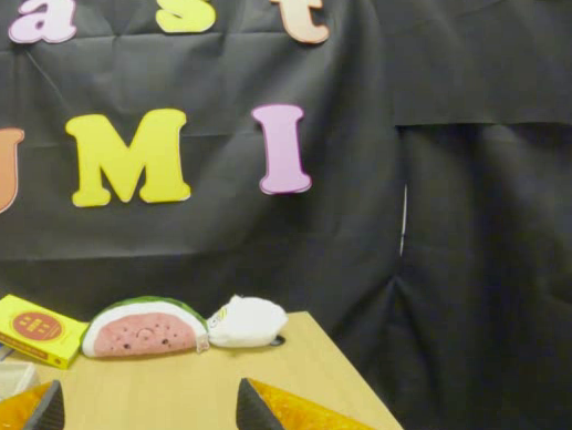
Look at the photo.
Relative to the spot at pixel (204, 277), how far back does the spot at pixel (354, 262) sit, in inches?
Approx. 6.3 in.
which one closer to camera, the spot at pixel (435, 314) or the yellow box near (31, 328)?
The yellow box near (31, 328).
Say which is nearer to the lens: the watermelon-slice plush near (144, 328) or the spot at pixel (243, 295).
The watermelon-slice plush near (144, 328).
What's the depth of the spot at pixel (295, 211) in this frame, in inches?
Approx. 44.7 in.
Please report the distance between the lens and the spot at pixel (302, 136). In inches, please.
Approx. 44.0 in.
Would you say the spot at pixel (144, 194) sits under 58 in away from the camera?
Yes.
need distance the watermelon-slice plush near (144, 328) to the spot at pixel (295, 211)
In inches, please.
Approx. 24.3 in.
